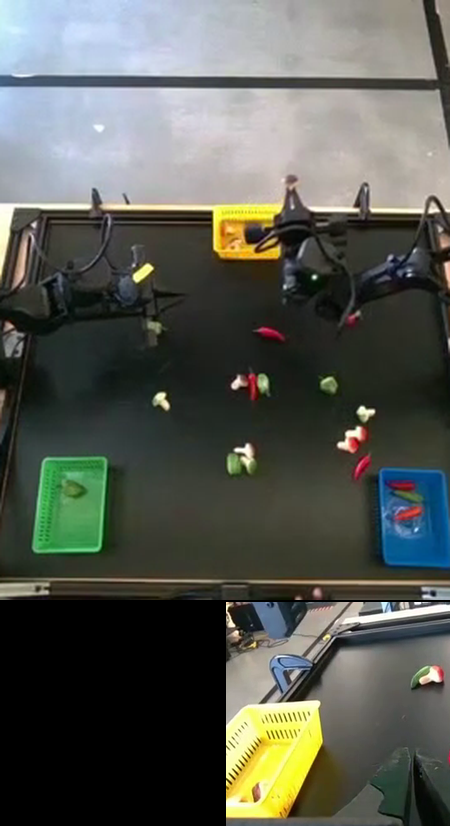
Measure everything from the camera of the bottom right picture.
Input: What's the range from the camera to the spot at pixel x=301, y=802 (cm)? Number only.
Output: 30.4
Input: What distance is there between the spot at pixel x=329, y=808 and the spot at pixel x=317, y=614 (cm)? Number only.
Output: 399.2
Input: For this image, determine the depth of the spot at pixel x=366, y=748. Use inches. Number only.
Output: 13.3
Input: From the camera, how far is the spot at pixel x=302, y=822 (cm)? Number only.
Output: 3.6
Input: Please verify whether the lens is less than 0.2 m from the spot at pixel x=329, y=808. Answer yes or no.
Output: no
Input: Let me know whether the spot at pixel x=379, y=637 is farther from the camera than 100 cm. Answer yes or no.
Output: no
